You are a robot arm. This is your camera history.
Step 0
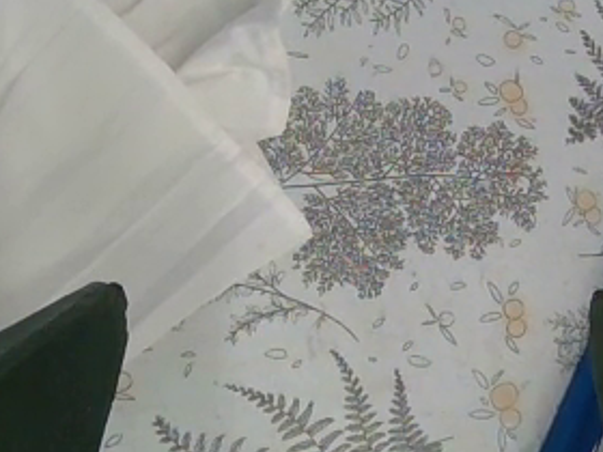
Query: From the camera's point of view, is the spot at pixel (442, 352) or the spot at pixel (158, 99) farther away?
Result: spot at pixel (442, 352)
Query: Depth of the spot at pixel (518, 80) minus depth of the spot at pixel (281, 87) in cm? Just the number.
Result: 5.8
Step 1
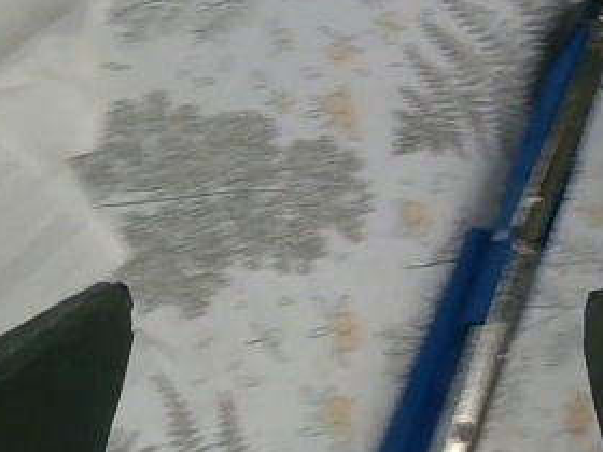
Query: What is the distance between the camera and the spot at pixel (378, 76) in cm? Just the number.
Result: 37.9
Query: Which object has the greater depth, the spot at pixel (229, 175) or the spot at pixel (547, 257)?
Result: spot at pixel (547, 257)
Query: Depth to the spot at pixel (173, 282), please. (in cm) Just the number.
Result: 33.4
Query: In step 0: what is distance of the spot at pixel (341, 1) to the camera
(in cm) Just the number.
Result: 35.1
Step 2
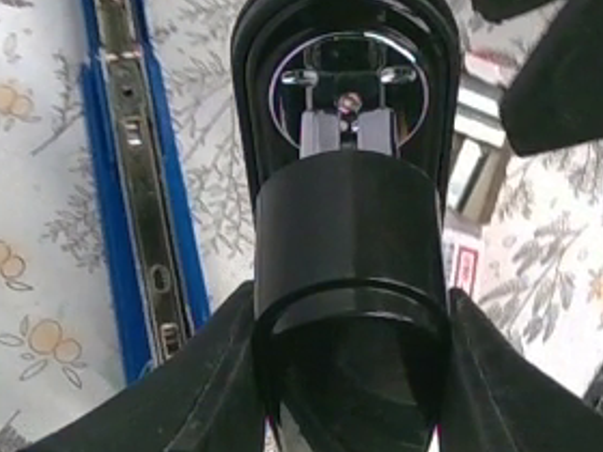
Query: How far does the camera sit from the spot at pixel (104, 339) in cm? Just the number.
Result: 33.1
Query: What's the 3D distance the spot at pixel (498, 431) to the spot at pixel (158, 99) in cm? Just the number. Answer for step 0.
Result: 19.3
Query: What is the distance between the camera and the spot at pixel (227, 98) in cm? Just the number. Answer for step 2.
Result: 35.3
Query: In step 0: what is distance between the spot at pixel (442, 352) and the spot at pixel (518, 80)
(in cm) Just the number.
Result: 12.5
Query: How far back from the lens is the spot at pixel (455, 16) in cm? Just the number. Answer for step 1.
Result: 40.0
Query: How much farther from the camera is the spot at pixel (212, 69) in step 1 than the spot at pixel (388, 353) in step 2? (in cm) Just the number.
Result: 24.2
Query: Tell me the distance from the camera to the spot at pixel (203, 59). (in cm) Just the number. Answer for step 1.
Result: 34.8
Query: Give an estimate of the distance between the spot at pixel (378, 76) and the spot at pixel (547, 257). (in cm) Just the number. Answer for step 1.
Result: 12.4
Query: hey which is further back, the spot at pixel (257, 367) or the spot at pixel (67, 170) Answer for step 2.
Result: spot at pixel (67, 170)
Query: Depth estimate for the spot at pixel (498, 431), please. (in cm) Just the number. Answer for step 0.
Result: 34.9
